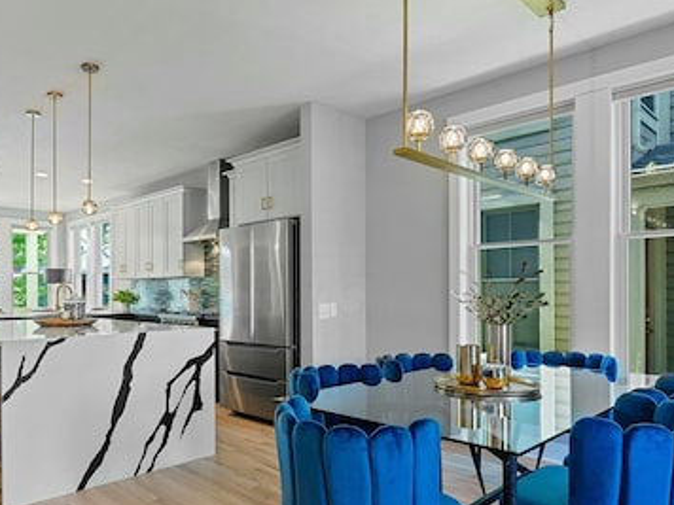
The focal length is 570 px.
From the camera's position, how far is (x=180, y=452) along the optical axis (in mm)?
3626

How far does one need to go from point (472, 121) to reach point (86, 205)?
2944 mm

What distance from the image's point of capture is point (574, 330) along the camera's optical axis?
396 cm

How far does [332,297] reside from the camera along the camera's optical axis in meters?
4.72

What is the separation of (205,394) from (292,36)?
239 centimetres

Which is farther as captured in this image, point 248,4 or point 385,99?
point 385,99

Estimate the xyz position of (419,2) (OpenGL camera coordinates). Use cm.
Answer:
(40, 130, -320)

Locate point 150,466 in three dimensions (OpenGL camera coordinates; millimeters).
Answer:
(-1207, -1385, -3424)

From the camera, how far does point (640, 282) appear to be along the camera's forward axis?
12.6 ft

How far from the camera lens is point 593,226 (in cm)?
392

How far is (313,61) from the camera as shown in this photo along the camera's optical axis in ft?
12.7

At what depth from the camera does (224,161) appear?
6.13 meters

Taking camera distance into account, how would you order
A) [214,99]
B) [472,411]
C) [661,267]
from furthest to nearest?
[214,99] → [661,267] → [472,411]

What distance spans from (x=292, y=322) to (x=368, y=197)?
1282 mm

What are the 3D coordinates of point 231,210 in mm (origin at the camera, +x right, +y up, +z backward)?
(-1086, 418, -5689)

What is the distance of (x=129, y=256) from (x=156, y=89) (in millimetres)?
3984

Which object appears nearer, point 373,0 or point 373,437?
point 373,437

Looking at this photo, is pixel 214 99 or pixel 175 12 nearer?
pixel 175 12

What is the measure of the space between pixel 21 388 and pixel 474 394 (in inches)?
90.7

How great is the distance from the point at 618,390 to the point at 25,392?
2.90 m

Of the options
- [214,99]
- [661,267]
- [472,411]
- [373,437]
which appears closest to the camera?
[373,437]

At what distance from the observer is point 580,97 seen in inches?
158

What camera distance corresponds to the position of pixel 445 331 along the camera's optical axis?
4489 millimetres
